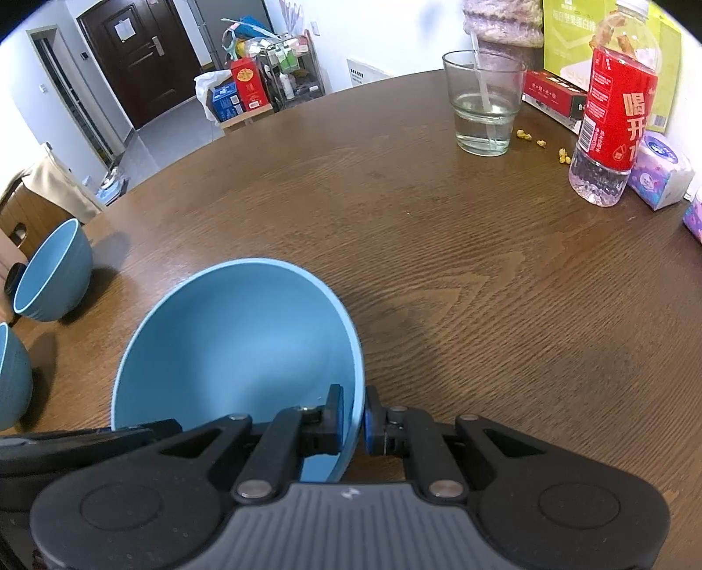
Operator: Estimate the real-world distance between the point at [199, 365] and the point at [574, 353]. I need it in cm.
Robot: Around 24.1 cm, point to point.
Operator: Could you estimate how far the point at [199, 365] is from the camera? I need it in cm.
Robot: It's roughly 17.9 cm from the lens.
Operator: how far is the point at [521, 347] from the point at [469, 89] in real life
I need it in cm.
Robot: The distance is about 24.0 cm.
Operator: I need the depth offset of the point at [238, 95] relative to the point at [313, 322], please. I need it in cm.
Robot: The gap is 118.5 cm.
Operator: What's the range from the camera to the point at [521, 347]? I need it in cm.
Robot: I'd estimate 19.2 cm.
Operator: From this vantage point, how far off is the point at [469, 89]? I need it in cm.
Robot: Estimated at 23.9 cm.
